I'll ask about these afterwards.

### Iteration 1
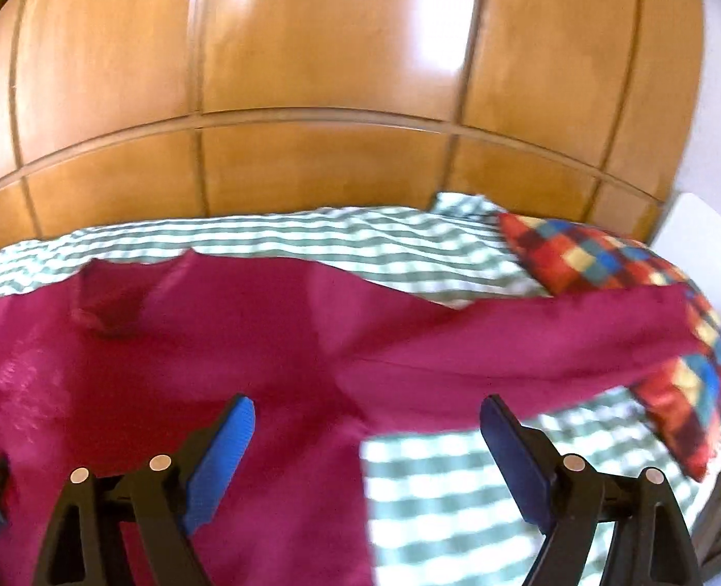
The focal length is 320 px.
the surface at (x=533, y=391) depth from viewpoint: 217 millimeters
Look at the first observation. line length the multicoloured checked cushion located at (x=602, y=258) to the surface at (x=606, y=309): 99 millimeters
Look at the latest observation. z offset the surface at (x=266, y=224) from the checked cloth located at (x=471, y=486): 219 millimeters

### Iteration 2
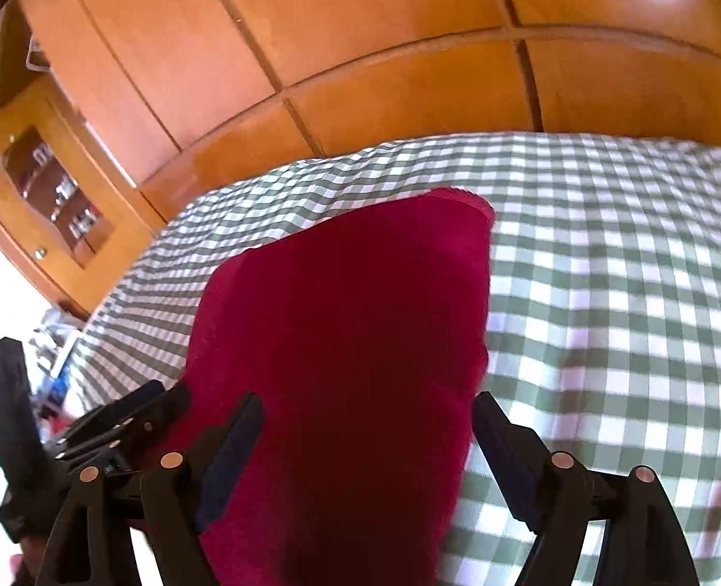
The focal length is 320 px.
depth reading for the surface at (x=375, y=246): 211 millimeters
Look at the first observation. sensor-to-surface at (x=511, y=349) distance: 242 millimeters
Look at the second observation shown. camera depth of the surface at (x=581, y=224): 206 millimeters
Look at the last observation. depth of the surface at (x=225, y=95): 491 millimeters
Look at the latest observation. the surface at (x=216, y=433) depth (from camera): 81 millimeters
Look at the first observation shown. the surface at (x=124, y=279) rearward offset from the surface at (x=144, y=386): 66 millimeters
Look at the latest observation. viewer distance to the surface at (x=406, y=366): 156 millimeters
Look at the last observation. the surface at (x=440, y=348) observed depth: 157 millimeters
